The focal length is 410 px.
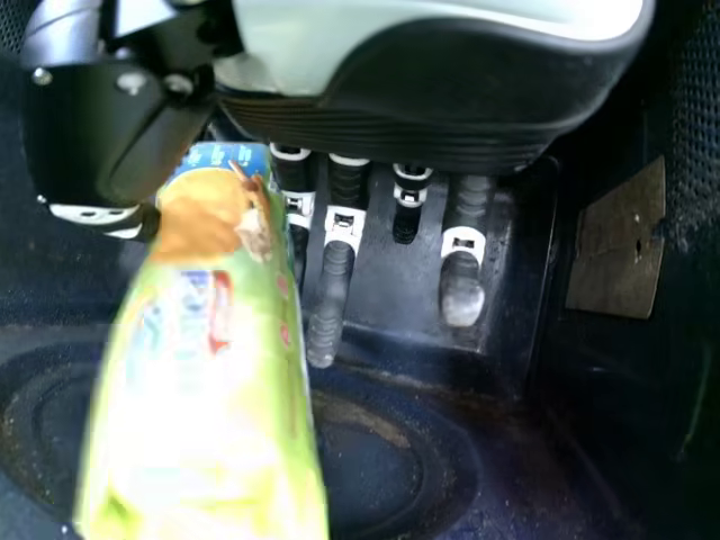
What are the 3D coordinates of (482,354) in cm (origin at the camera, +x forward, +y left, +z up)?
(28.8, -7.8, -8.1)

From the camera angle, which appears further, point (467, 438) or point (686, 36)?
point (467, 438)

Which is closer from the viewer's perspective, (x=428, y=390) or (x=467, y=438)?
(x=467, y=438)

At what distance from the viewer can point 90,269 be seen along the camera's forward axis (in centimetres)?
24.6

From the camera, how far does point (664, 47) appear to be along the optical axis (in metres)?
0.112

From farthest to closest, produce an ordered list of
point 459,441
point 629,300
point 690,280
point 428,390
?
point 428,390, point 459,441, point 629,300, point 690,280

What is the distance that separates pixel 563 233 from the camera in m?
0.245

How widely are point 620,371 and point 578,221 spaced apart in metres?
0.108

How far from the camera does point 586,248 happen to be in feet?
0.631

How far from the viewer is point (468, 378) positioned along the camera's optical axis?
0.274 metres

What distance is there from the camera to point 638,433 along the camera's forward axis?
0.102m

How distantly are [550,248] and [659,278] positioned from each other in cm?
15.9

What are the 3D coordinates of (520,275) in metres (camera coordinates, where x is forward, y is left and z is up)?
(0.283, -0.104, -0.022)

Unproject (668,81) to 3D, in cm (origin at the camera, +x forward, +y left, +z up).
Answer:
(11.1, -10.0, 5.5)

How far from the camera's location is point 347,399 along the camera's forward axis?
21.9 centimetres

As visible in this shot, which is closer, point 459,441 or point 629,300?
point 629,300

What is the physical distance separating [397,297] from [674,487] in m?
0.245

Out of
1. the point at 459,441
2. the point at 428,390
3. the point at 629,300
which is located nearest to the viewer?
the point at 629,300

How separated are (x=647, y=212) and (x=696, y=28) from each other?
0.214ft

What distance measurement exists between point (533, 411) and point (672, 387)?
148 mm

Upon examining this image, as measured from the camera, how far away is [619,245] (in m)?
0.149

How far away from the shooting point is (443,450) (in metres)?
0.168

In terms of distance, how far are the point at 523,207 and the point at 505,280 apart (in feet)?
0.182
